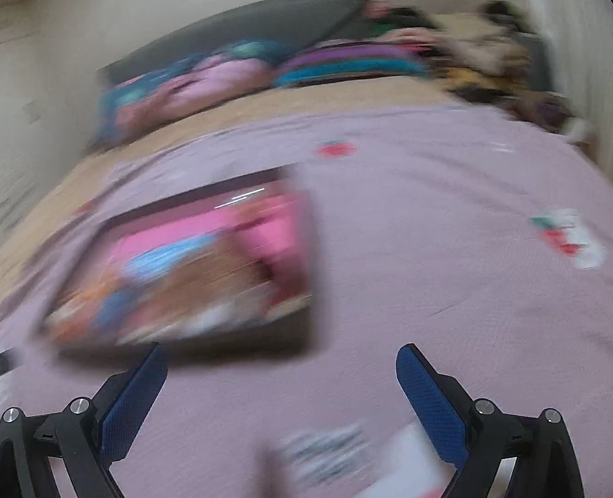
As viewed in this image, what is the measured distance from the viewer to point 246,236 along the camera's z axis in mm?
301

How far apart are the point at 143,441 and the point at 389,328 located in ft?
0.643

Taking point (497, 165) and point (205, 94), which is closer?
point (497, 165)

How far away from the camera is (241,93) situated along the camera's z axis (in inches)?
46.25

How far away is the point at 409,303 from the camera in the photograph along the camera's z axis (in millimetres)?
198

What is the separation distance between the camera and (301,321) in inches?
6.74

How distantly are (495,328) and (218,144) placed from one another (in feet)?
1.968

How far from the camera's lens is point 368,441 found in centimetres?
13.2

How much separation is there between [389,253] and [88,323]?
289 mm

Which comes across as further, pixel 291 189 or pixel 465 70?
pixel 465 70

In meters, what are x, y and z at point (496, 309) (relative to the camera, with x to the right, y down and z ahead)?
(0.144, 0.042, 0.175)

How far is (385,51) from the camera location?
3.098 feet

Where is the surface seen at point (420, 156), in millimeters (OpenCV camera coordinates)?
(163, -133, 367)

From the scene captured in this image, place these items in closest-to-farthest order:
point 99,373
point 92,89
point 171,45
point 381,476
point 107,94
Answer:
point 381,476
point 99,373
point 107,94
point 171,45
point 92,89

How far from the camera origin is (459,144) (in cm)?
38.3

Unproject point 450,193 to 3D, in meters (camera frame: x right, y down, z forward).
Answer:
(0.165, -0.065, 0.289)

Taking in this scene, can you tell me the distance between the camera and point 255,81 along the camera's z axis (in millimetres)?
1146

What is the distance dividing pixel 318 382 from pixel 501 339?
0.133 m

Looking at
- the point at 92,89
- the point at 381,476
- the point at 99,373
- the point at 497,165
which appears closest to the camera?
the point at 381,476

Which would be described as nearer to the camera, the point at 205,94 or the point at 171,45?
the point at 205,94

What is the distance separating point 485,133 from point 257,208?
16.68 inches

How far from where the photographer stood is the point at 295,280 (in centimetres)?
23.7

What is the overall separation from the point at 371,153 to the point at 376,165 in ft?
0.135
